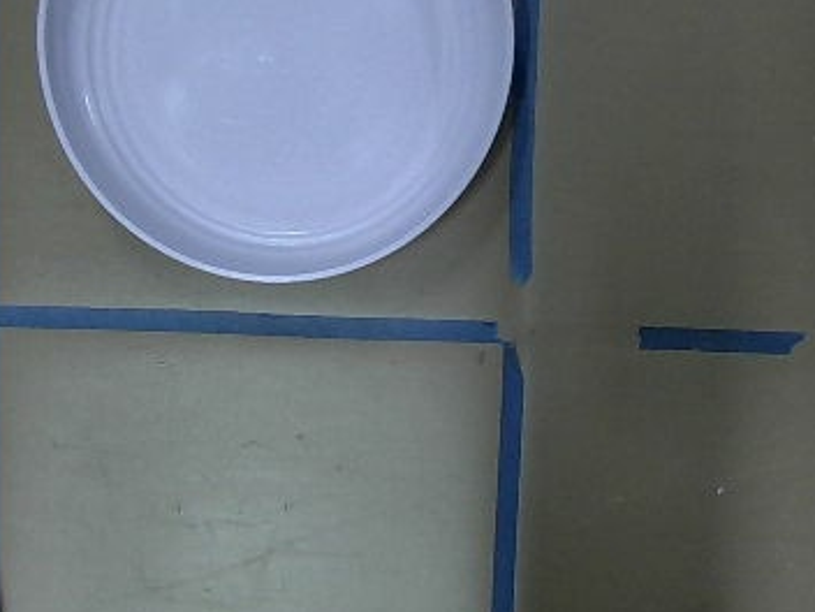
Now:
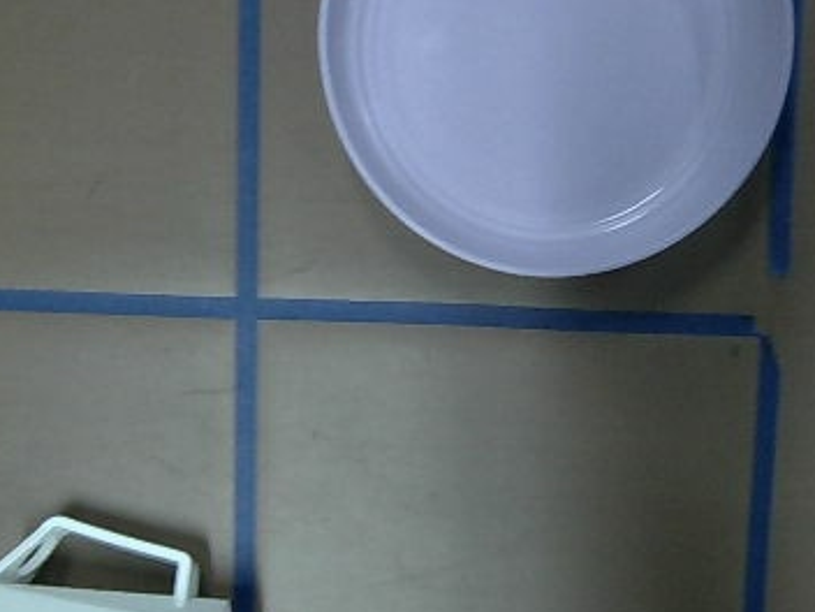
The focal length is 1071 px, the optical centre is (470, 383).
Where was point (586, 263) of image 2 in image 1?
[314, 268]
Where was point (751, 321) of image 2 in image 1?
[493, 326]
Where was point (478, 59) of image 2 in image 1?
[209, 63]
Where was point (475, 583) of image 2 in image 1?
[220, 594]
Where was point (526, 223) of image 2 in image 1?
[261, 228]
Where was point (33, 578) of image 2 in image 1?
out of view
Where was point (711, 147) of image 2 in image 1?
[444, 152]
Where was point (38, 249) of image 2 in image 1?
out of view
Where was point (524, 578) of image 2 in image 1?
[270, 589]
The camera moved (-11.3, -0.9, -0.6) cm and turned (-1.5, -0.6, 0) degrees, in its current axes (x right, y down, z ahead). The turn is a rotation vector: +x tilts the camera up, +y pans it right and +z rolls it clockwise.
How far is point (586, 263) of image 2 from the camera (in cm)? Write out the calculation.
Same point in image 1: (314, 268)
Lens distortion: small
With the camera's turn undone = (314, 268) rotated by (1.5, 0.6, 0) degrees = (325, 240)
Disparity in x = 325 - 586 = -261 px
Pixels from centre = 325 - 470 = -145 px
Depth = (focal length × move right - pixels from centre × move ahead) / disparity = (1071 × (-11.3) - (-145) × (-0.6)) / (-261) = (-12102.3 - 87) / (-261) = -12189.3 / (-261) = 46.7 cm
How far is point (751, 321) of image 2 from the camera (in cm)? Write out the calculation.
Same point in image 1: (493, 326)
Lens distortion: small
With the camera's turn undone = (493, 326) rotated by (1.5, 0.6, 0) degrees = (504, 298)
Disparity in x = 504 - 751 = -247 px
Pixels from centre = 504 - 470 = 34 px
Depth = (focal length × move right - pixels from centre × move ahead) / disparity = (1071 × (-11.3) - 34 × (-0.6)) / (-247) = (-12102.3 - (-20.4)) / (-247) = -12081.9 / (-247) = 48.9 cm
